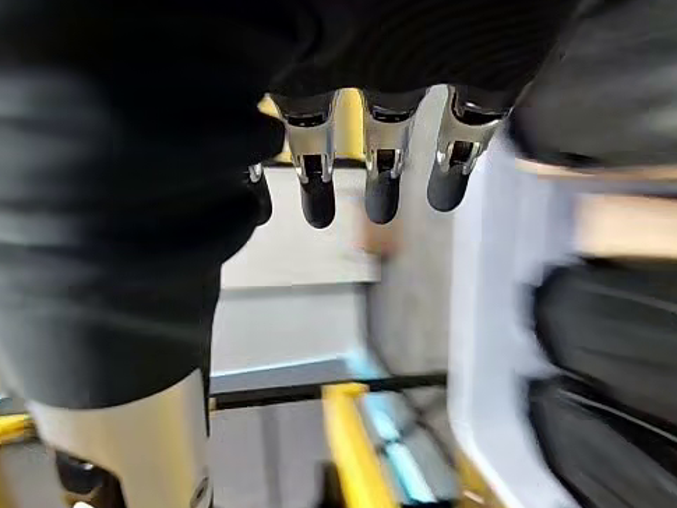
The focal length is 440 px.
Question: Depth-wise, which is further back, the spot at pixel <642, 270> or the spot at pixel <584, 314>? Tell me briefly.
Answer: The spot at pixel <584, 314> lies farther out.

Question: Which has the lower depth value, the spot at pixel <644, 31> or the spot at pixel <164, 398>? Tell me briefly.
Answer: The spot at pixel <164, 398>, by the look of it.

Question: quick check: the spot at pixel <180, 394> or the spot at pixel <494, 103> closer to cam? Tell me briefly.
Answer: The spot at pixel <180, 394>, I think.

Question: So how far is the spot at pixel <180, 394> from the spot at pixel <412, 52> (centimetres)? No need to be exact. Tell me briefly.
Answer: Somewhere around 7 cm.

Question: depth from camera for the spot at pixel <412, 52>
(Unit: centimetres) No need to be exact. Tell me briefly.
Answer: The spot at pixel <412, 52> sits about 7 cm away.

